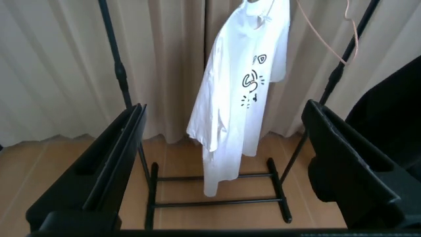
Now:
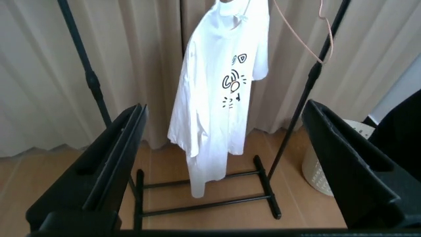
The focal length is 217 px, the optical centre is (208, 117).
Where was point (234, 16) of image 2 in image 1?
[258, 16]
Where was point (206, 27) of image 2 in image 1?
[233, 24]
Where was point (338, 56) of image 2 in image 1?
[361, 63]
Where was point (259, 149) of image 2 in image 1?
[273, 152]
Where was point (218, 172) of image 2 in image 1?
[231, 171]
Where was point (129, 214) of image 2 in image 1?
[143, 204]
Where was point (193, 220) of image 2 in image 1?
[204, 216]
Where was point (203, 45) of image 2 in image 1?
[228, 42]
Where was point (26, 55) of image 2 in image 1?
[60, 47]
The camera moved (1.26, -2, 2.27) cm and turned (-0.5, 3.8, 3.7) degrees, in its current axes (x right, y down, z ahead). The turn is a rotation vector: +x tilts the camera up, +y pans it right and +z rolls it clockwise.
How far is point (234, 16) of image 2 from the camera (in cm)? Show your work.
Same point in image 1: (258, 16)
Lens distortion: small
With the camera's turn undone = (258, 16) rotated by (0.5, -3.8, -3.7) degrees = (237, 12)
Parallax in y = 12 - 16 = -4 px, too small to triangulate
Depth ≈ 54.7 cm
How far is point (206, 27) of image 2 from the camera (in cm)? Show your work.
Same point in image 1: (233, 24)
Lens distortion: small
With the camera's turn undone = (233, 24) rotated by (0.5, -3.8, -3.7) degrees = (212, 21)
Parallax in x = 212 - 206 = 6 px, too small to triangulate
Depth ≈ 45.7 cm
